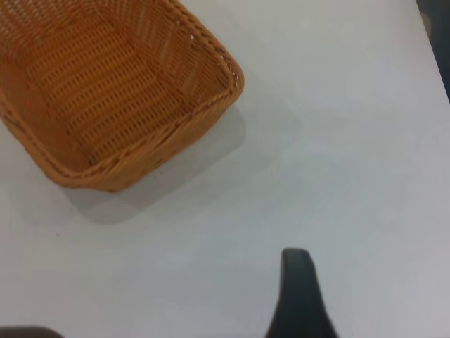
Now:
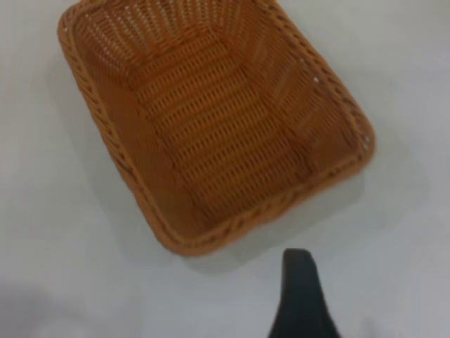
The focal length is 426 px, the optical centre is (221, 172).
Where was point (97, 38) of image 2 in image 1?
out of view
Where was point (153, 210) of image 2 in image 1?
[42, 152]
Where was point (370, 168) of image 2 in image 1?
[252, 121]
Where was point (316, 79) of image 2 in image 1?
[191, 37]
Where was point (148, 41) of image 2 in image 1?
[33, 20]
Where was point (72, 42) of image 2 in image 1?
out of view
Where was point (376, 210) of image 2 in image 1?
[260, 155]
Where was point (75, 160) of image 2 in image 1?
out of view
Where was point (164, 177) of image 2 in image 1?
[57, 139]
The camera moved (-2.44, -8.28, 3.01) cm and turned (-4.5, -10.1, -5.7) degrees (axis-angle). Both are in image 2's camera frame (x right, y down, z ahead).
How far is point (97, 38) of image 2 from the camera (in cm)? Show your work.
Same point in image 1: out of view, so can't triangulate
Depth ≈ 43.4 cm
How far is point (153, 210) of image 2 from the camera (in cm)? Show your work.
Same point in image 1: (42, 152)
Lens distortion: small
Without the rotation = (42, 152) rotated by (4.5, 10.1, 5.7) degrees = (128, 107)
Shift in y = 107 − 210 = -103 px
Pixels from centre = 107 − 172 = -65 px
Depth = (focal length × move down − pixels from centre × move ahead) / shift = (426 × (-8.28) − (-65) × 3.01) / (-103) = (-3527.28 − (-195.65)) / (-103) = -3331.63 / (-103) = 32.3 cm
